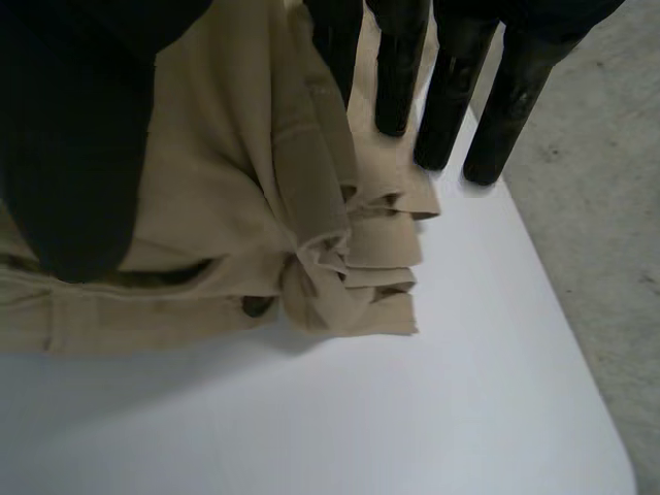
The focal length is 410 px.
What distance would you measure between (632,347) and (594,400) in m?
0.09

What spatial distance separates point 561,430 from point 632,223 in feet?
0.89

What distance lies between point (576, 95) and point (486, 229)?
0.22 m

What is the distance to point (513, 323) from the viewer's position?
0.48 m

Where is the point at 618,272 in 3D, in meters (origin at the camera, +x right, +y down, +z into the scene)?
(0.379, 0.037, 0.522)

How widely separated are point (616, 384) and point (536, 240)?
21.3cm

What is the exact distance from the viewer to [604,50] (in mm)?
517

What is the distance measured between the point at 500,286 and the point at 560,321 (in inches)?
5.17

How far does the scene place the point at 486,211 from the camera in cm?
54.1

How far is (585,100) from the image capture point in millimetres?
535

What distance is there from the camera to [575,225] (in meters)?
0.55

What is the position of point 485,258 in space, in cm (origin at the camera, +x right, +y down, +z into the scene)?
(19.6, 1.8, 50.2)

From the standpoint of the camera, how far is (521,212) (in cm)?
59.7

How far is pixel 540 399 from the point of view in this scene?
18.35 inches

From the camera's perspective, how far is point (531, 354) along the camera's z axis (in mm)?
486

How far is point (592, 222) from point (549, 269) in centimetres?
8.5

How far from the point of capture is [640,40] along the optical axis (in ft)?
1.61

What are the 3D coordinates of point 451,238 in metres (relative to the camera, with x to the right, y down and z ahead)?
(0.146, -0.006, 0.475)
